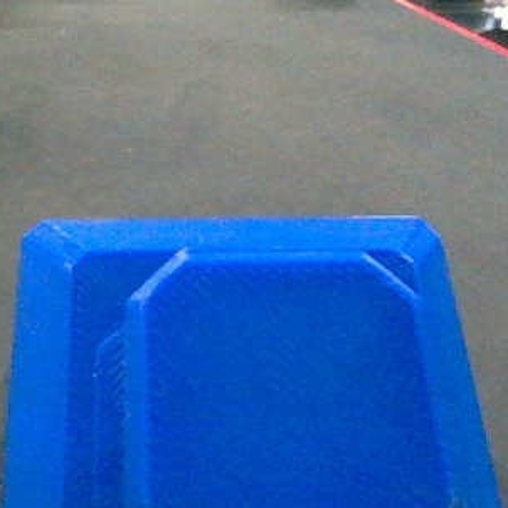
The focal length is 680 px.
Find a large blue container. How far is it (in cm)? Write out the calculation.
Position in the image: (243, 424)
Endpoints: (9, 412), (478, 412)
Size in pixels = 478 − 9 = 469 px
Physical size ≈ 4.5 cm
Distance = focal length × physical size / size in pixels = 680 × 4.5 / 469 = 6.5 cm
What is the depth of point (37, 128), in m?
0.698
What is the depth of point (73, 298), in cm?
6.7
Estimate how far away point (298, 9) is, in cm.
119.1
